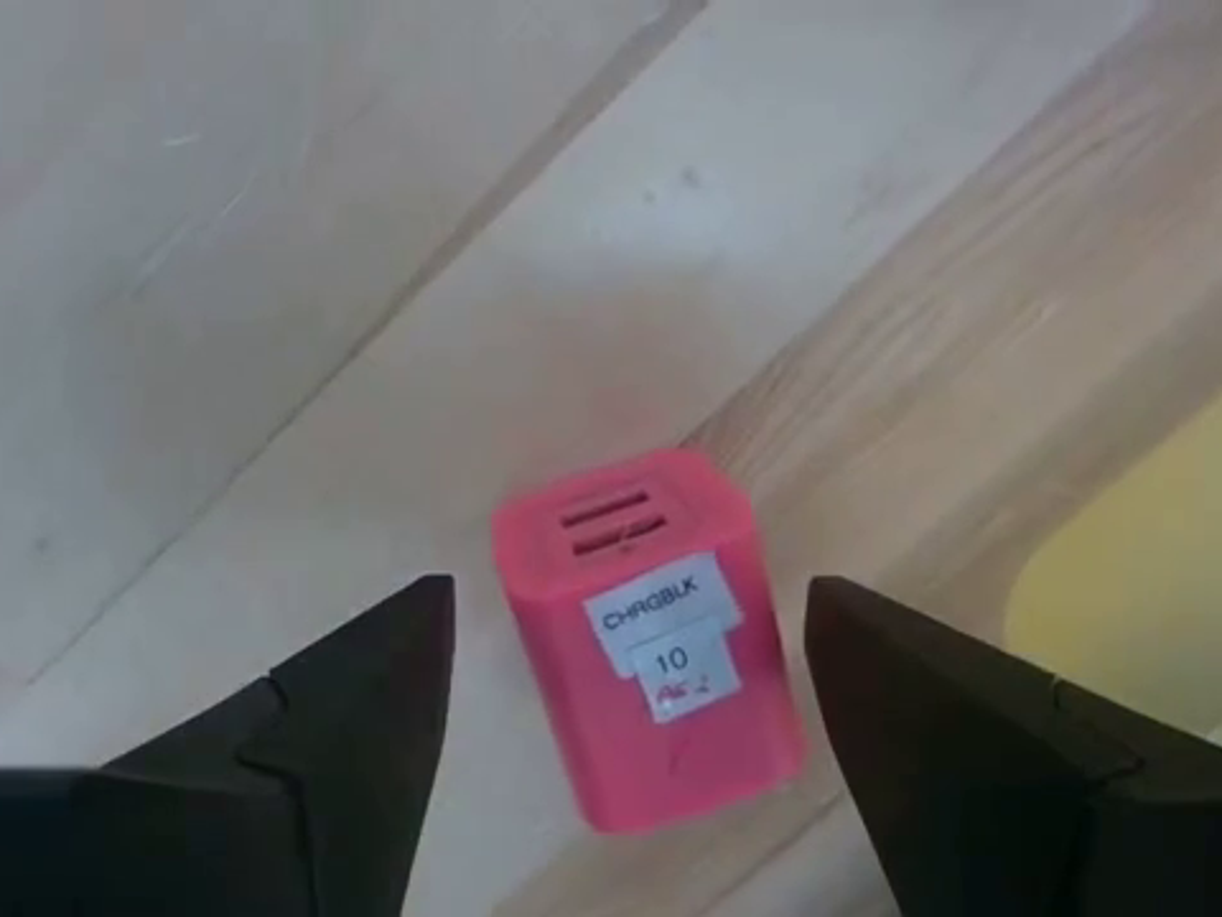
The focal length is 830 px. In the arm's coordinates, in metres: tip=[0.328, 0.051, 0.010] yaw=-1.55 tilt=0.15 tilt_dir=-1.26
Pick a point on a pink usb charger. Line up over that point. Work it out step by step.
Pink usb charger: at (630, 546)
Going straight down, the gripper lands at: (634, 604)
Gap right in the image ≈ -0.002 m
Gap up in the image ≈ 0.010 m
Image right, in the arm's axes = (cos(yaw), sin(yaw)) = (cos(-1.55), sin(-1.55)) = (0.021, -1.000)
Image up, in the arm's axes = (-sin(yaw), cos(yaw)) = (1.000, 0.021)
Move = gap right × image right + gap up × image up = -0.002 × (0.021, -1.000) + 0.010 × (1.000, 0.021) = (0.010, 0.002) m
New position = tip + move = (0.328, 0.051) + (0.010, 0.002) = (0.338, 0.053) m
Length of the move = √(0.010² + 0.002²) = 0.010 m
Lined up to begin with (within 0.02 m)? 0.010 < 0.02, so yes
